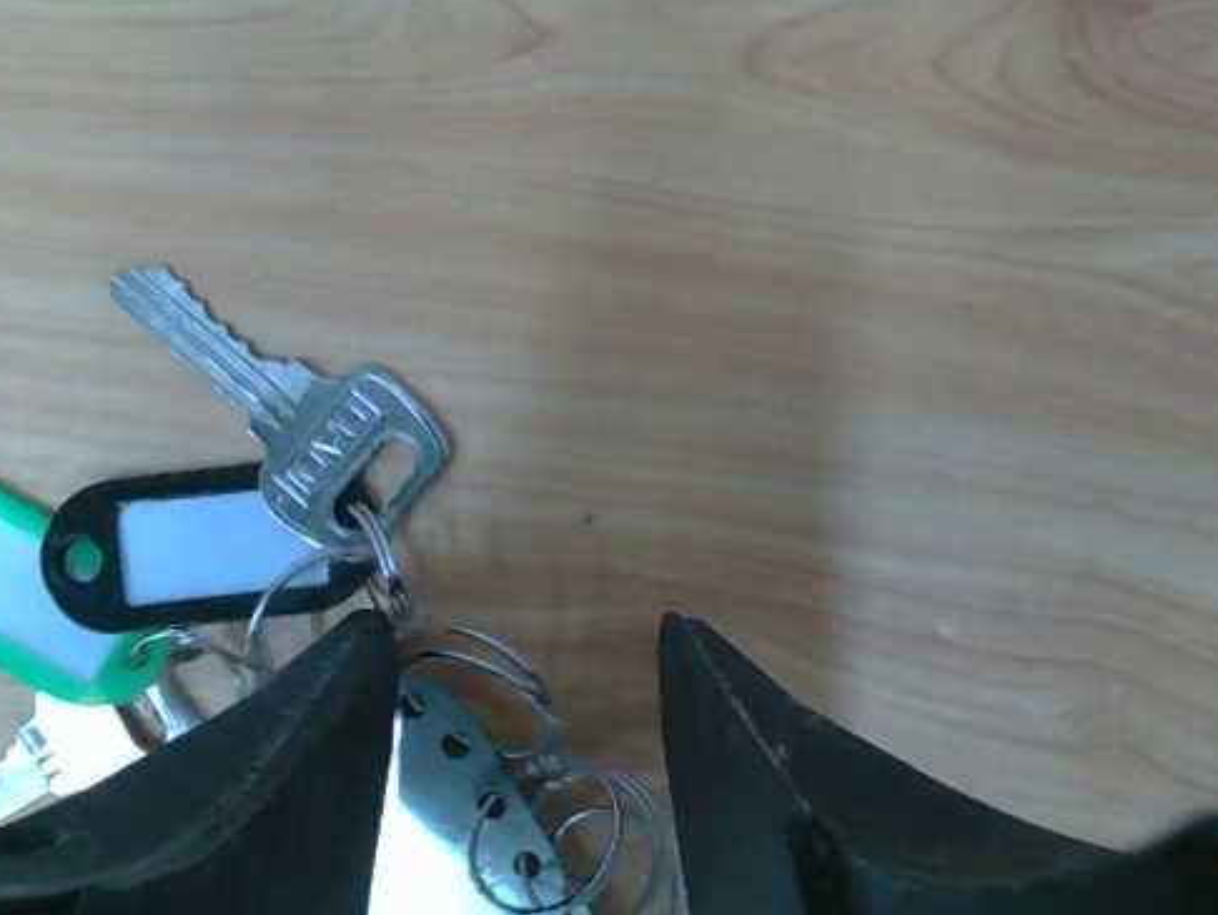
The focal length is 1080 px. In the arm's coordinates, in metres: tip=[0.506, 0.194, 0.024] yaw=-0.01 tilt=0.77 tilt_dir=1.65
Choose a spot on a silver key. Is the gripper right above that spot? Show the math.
Silver key: at (289, 404)
Going straight down, the gripper lands at: (501, 631)
Offset right in the picture ≈ -0.029 m
Offset up in the picture ≈ 0.033 m
Picture right, in the arm's axes = (cos(yaw), sin(yaw)) = (cos(-0.01), sin(-0.01)) = (1.000, -0.010)
Picture up, in the arm's axes = (-sin(yaw), cos(yaw)) = (0.010, 1.000)
Move = offset right × picture right + offset up × picture up = -0.029 × (1.000, -0.010) + 0.033 × (0.010, 1.000) = (-0.029, 0.033) m
Target = tip + move = (0.506, 0.194) + (-0.029, 0.033) = (0.477, 0.227) m
Length of the move = √((-0.029)² + 0.033²) = 0.044 m
Lined up (within 0.02 m)? 0.044 ≥ 0.02, so no
